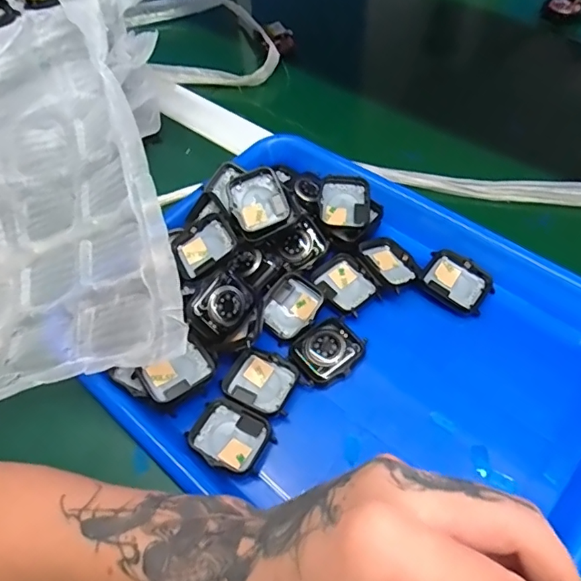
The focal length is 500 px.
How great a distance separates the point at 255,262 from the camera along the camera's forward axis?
34.5 cm

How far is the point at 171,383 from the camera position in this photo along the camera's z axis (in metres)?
0.314

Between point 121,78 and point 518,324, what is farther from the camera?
point 121,78

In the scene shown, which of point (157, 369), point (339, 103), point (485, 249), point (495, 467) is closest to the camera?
point (495, 467)

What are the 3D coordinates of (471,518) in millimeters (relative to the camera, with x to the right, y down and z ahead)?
(60, 76, 168)

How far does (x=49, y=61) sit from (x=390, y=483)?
14.17 inches

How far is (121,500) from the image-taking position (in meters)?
0.233

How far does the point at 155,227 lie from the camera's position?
315mm

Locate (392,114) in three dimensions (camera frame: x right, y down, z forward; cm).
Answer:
(47.2, -81.8, 234.5)

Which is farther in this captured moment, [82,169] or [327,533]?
[82,169]

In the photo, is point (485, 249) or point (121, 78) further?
point (121, 78)

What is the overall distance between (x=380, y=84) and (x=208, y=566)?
226.7 cm

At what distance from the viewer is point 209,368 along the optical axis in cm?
31.8

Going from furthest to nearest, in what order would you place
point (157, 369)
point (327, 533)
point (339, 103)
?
point (339, 103), point (157, 369), point (327, 533)

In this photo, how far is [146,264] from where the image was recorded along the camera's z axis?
0.315m

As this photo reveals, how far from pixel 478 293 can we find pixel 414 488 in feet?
0.668

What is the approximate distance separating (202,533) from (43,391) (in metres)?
0.157

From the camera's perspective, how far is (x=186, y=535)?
20.8 cm

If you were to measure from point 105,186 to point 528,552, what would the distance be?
0.315 meters

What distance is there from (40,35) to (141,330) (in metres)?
0.219

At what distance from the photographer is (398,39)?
2034 mm

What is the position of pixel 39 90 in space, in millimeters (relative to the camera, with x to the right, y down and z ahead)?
(-180, -143, 362)

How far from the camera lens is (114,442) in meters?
0.318
